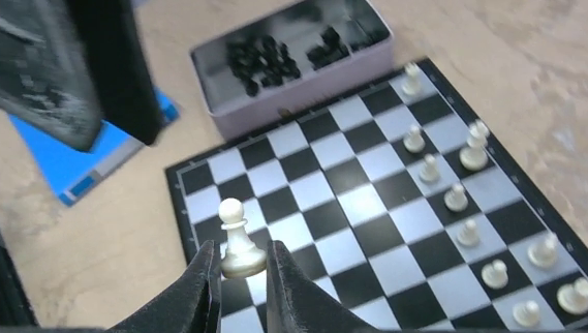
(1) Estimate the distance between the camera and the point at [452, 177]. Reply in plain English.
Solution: Seen from the camera, the point at [452, 177] lies at a depth of 37.9 centimetres.
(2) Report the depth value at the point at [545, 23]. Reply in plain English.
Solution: The z-distance from the camera to the point at [545, 23] is 47.7 centimetres.
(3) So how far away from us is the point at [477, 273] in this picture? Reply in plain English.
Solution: The point at [477, 273] has a depth from the camera of 33.1 centimetres.
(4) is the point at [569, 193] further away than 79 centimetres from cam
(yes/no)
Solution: No
